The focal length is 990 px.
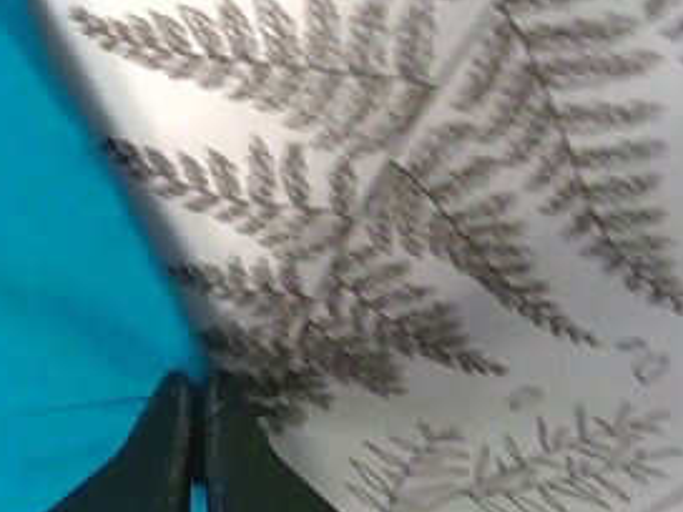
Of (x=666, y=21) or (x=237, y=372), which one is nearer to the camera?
(x=666, y=21)

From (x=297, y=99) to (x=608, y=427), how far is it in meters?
0.062

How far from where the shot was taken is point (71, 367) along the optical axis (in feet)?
0.495

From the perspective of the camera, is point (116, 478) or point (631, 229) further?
point (631, 229)

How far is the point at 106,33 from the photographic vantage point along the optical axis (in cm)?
11.9

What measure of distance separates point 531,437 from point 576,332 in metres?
0.020

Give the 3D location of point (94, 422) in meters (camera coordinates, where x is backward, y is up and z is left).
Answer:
(-0.157, -0.027, 0.040)

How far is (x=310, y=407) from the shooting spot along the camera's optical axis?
148 mm

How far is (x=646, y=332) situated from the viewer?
0.129 m

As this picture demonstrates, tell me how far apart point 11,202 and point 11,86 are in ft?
0.060

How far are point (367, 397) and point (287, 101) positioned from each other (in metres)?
0.047

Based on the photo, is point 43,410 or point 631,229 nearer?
point 631,229

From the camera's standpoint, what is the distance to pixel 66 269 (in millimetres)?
140

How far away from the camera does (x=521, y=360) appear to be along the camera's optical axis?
0.443 ft

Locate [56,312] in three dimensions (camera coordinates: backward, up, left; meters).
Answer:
(-0.145, -0.009, 0.043)

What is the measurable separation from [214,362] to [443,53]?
60 mm

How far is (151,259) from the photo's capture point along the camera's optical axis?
0.449ft

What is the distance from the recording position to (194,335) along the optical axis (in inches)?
5.69

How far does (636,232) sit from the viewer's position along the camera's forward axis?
121mm

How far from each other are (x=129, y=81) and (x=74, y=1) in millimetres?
12

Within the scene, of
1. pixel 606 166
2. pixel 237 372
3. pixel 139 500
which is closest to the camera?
pixel 139 500

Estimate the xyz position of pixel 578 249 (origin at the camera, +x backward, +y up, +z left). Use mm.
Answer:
(-124, 1, -28)

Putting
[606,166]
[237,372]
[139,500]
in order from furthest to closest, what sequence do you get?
[237,372] > [606,166] > [139,500]
